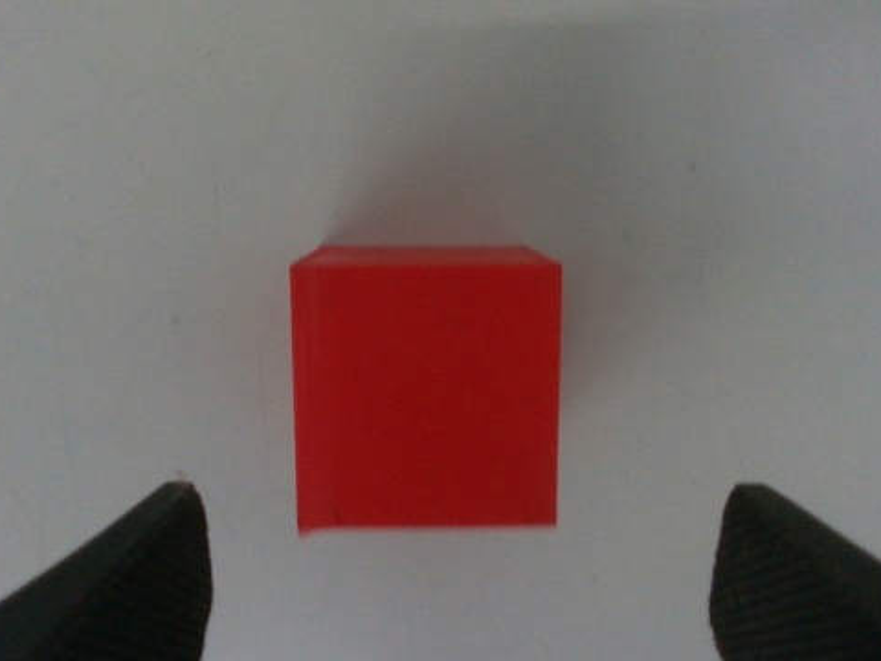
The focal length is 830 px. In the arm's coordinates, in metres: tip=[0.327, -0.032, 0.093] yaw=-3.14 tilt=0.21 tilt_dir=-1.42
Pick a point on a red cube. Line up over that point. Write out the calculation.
Red cube: at (426, 390)
Spot straight below the gripper: (459, 472)
Gap right in the image ≈ -0.007 m
Gap up in the image ≈ 0.016 m
Image right, in the arm's axes = (cos(yaw), sin(yaw)) = (cos(-3.14), sin(-3.14)) = (-1.000, -0.002)
Image up, in the arm's axes = (-sin(yaw), cos(yaw)) = (0.002, -1.000)
Move = gap right × image right + gap up × image up = -0.007 × (-1.000, -0.002) + 0.016 × (0.002, -1.000) = (0.007, -0.016) m
New position = tip + move = (0.327, -0.032) + (0.007, -0.016) = (0.334, -0.048) m
Distance to move = √(0.007² + (-0.016)²) = 0.017 m
Already lined up (within 0.02 m)? 0.017 < 0.02, so yes
